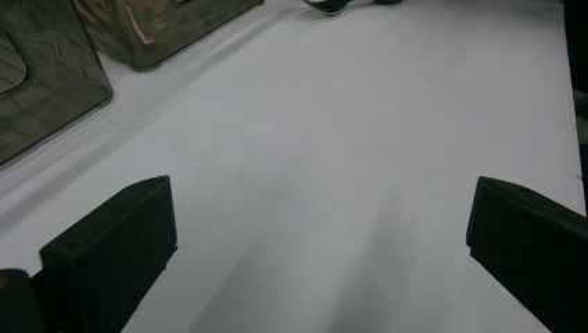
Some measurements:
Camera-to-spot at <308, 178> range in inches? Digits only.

6.2

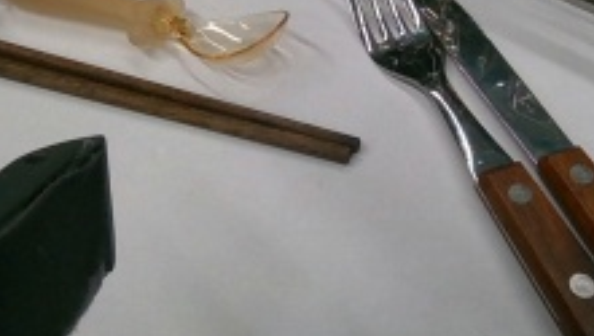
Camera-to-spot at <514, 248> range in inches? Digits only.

5.6

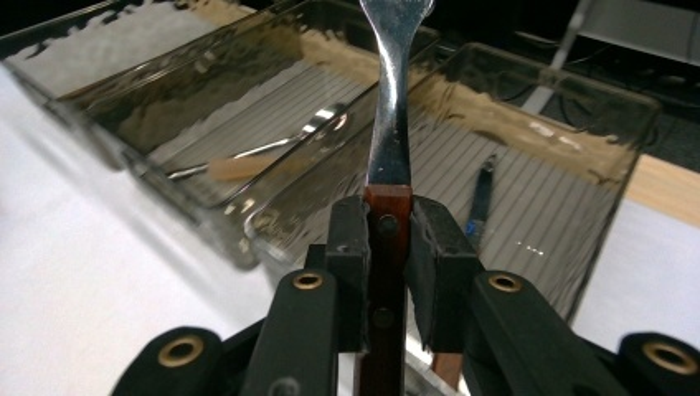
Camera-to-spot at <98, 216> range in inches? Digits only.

11.5

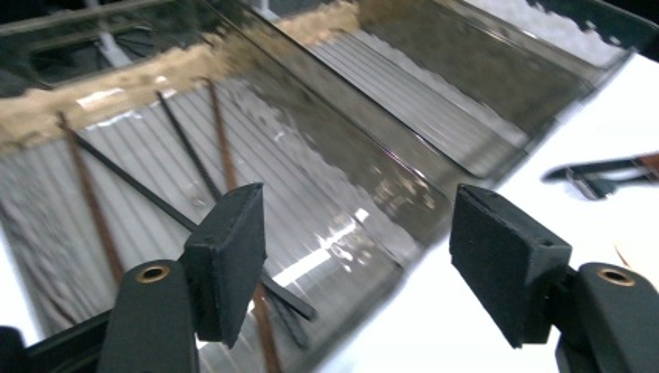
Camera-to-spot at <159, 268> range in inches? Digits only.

2.6

